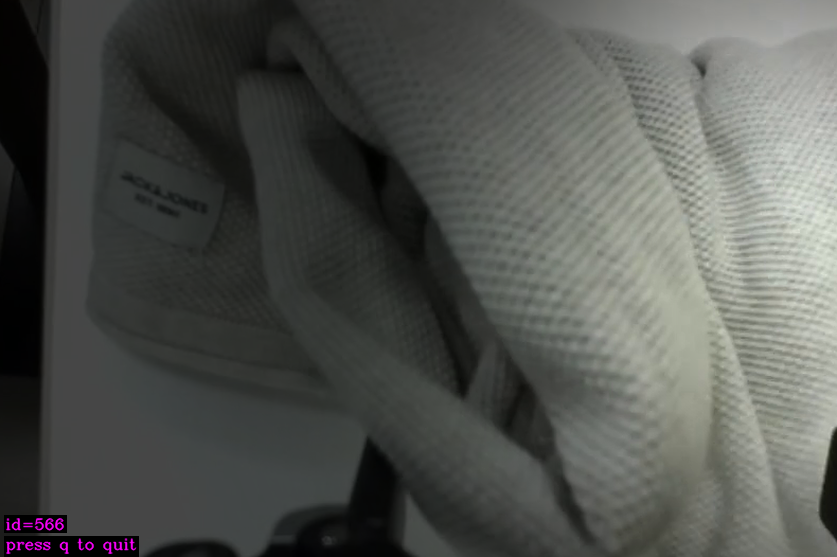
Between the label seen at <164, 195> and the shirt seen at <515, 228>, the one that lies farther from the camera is the label.
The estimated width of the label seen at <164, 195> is nineteen millimetres.
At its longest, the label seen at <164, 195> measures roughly thirty millimetres.
